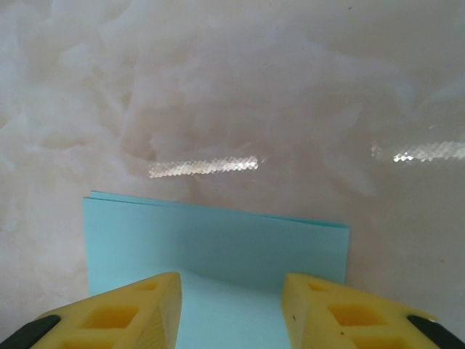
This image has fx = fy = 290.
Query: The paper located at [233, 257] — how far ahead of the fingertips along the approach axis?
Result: 0.007 metres
